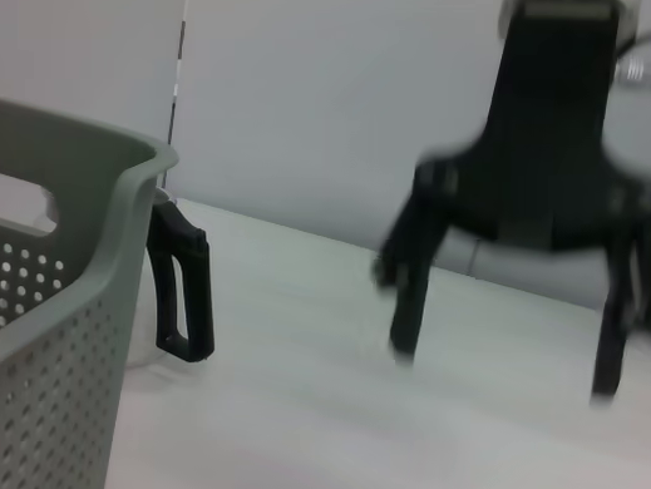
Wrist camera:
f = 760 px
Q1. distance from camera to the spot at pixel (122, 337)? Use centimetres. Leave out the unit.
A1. 33.9

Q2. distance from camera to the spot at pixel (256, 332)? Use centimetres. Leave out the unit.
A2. 63.7

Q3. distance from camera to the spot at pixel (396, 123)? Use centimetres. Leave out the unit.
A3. 88.0

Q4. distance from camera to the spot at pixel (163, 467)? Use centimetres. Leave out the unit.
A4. 44.2

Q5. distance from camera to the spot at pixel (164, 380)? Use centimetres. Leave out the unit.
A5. 53.5

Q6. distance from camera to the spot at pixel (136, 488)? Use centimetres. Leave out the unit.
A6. 42.0

